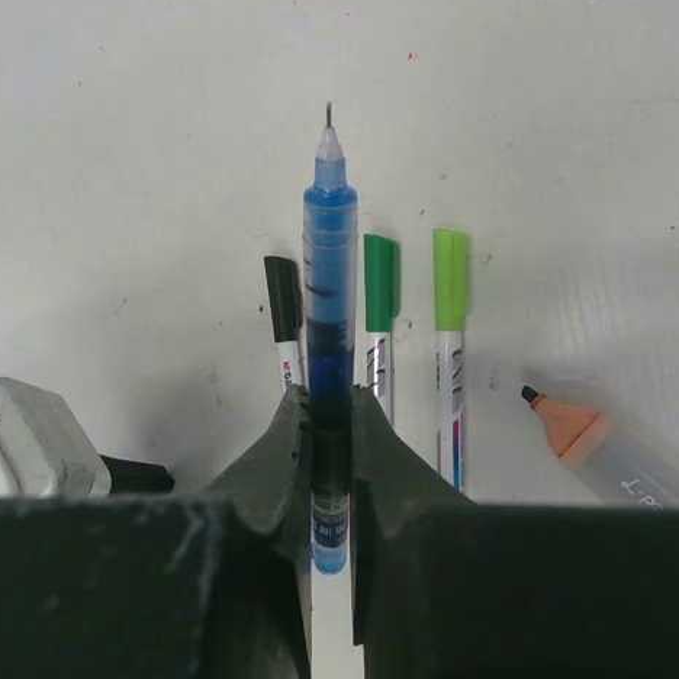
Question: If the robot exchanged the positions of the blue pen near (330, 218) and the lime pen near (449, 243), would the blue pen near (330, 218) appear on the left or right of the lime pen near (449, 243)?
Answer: right

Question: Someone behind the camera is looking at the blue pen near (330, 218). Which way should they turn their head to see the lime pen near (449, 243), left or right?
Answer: right

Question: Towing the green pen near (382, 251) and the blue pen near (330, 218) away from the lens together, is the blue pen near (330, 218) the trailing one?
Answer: yes

